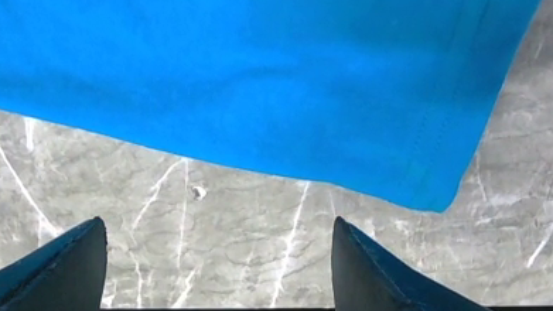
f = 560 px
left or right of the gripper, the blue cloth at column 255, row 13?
Pretty sure it's right.
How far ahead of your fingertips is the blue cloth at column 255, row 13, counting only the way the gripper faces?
Approximately 8.8 cm.
